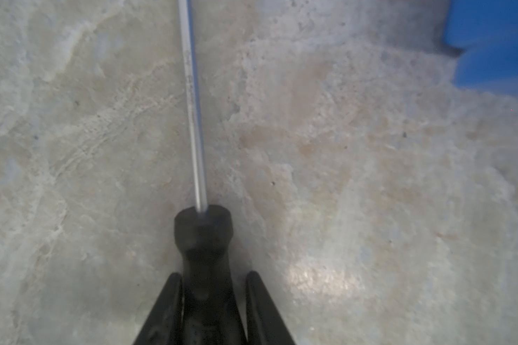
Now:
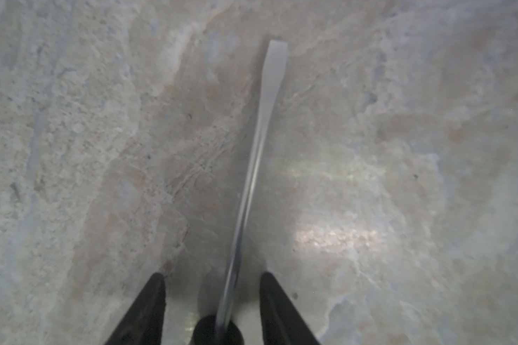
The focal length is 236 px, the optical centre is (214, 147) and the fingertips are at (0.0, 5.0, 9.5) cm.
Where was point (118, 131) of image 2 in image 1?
[9, 109]
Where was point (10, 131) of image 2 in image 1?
out of view
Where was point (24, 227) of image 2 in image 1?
out of view
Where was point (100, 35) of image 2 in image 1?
[3, 21]
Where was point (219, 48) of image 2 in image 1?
[106, 46]
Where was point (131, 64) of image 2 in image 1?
[28, 50]
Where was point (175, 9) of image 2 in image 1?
[71, 8]
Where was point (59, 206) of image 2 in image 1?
out of view
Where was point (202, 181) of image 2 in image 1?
[83, 166]
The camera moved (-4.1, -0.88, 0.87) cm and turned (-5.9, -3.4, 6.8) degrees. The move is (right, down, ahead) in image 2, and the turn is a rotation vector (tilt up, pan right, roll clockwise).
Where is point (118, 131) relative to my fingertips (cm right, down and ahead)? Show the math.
In image 1: (9, 109)
Lens distortion: small
Corrected for the turn = (9, 109) rotated by (5.9, 3.4, -6.8) degrees = (25, 109)
Disparity in x = 25 - 118 = -93 px
Pixels from centre = 25 - 214 = -189 px
Depth = (focal length · move right - pixels from centre · move ahead) / disparity = (236 · (-4.1) - (-189) · 0.87) / (-93) = (-967.6 - (-164.43)) / (-93) = -803.17 / (-93) = 8.6 cm
Right of the camera = (x - centre x) · depth / focal length = (118 - 214) · 8.6 / 236 = -3.5 cm
Down from the camera = (y - centre y) · depth / focal length = (131 - 147) · 8.6 / 236 = -0.6 cm
From the fingertips = (right, down, depth) - fingertips = (-3.5, -0.6, 8.6) - (0.0, 5.0, 9.5) = (-3.5, -5.6, -0.9) cm
Would the fingertips close on that exact spot? no
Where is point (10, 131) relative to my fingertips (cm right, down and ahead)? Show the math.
In image 1: out of view, so can't triangulate
Estimated depth ≈ 9.1 cm
Right of the camera = (x - centre x) · depth / focal length = (10 - 214) · 9.1 / 236 = -7.9 cm
Down from the camera = (y - centre y) · depth / focal length = (131 - 147) · 9.1 / 236 = -0.6 cm
From the fingertips = (right, down, depth) - fingertips = (-7.9, -0.6, 9.1) - (0.0, 5.0, 9.5) = (-7.9, -5.6, -0.4) cm
Would the fingertips close on that exact spot? no
